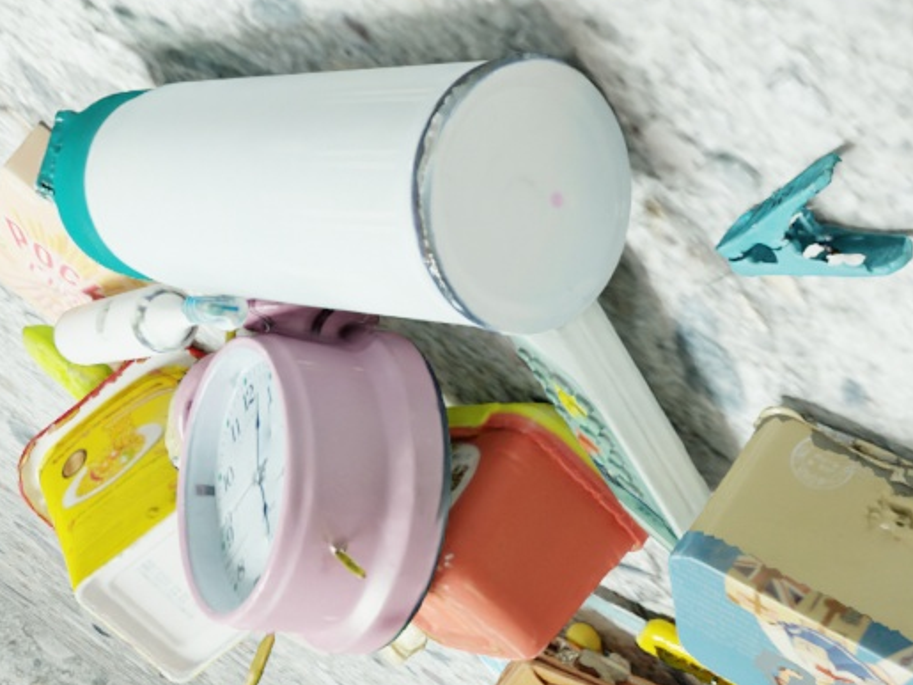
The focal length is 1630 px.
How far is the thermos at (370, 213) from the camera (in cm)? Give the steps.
Edges: (36, 187), (630, 187)
Real size across the view: about 17.3 cm
Size in the image = 630 - 36 = 594 px
Distance = focal length * real size / size in the image = 1630 * 17.3 / 594 = 47.5 cm
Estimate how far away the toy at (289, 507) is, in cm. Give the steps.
Edges: (314, 341), (314, 649)
Real size across the view: about 13.1 cm
Size in the image = 649 - 341 = 308 px
Distance = focal length * real size / size in the image = 1630 * 13.1 / 308 = 69.3 cm
